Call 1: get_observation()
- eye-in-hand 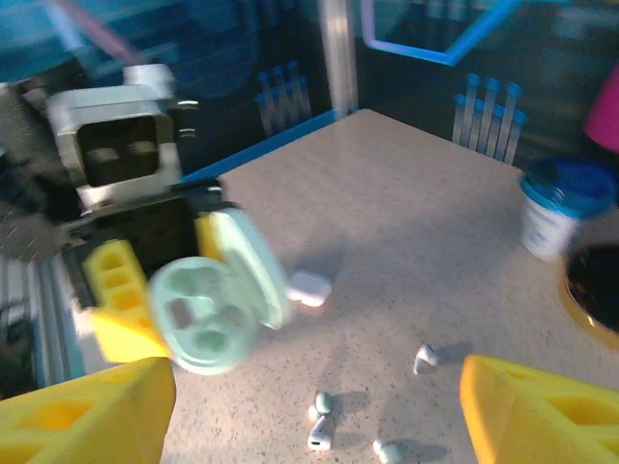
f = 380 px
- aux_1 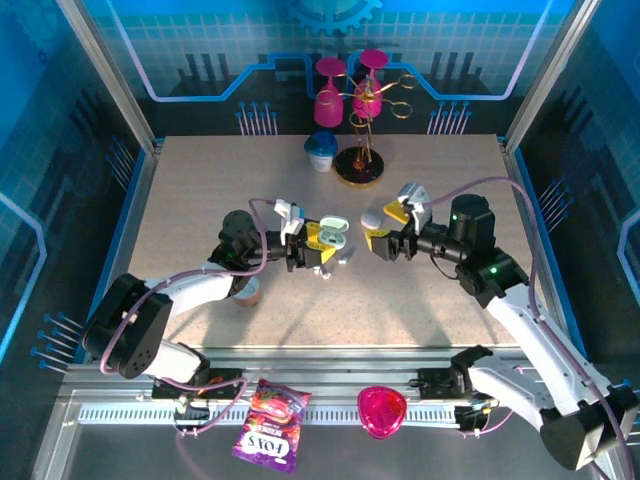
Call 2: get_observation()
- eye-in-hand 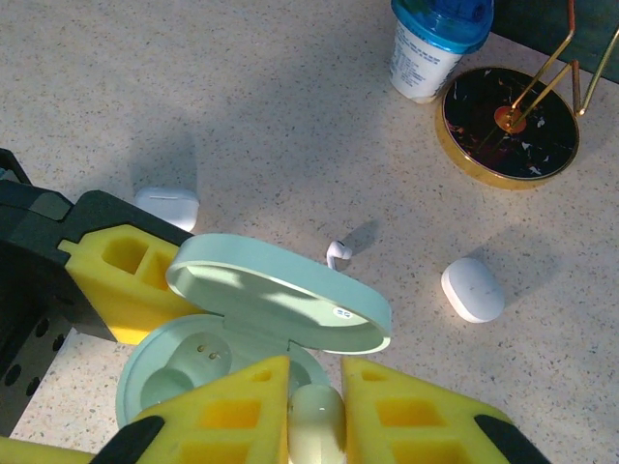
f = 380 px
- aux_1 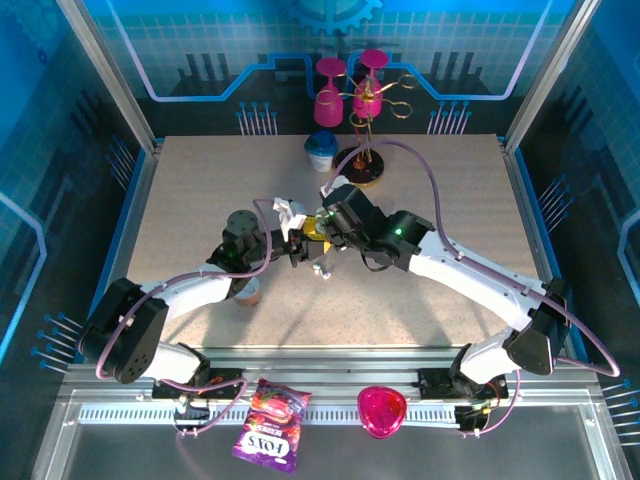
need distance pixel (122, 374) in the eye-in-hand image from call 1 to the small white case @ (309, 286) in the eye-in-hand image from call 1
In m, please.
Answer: 0.405 metres
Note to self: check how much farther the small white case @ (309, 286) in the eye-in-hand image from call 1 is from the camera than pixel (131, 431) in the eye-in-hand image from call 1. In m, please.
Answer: 0.409 metres
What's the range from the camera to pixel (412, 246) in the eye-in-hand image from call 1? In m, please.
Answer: 0.535 metres
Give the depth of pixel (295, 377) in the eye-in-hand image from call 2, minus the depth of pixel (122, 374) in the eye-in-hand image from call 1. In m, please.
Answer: 0.029 metres
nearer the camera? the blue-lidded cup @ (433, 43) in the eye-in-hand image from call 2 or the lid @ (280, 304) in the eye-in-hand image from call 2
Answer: the lid
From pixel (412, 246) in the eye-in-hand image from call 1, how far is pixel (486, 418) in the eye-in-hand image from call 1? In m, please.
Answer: 0.468 metres
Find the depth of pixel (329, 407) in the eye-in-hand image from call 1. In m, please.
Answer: 0.375 metres
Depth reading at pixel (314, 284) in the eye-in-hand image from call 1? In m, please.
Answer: 0.484 metres
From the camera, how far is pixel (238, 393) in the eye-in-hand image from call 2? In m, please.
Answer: 0.071 metres
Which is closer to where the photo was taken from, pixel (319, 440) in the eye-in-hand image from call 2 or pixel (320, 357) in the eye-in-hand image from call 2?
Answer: pixel (319, 440) in the eye-in-hand image from call 2
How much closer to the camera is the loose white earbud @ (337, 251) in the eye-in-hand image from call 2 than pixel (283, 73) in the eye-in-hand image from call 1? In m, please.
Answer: 0.470 metres
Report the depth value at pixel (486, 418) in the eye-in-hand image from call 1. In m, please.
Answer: 0.081 metres
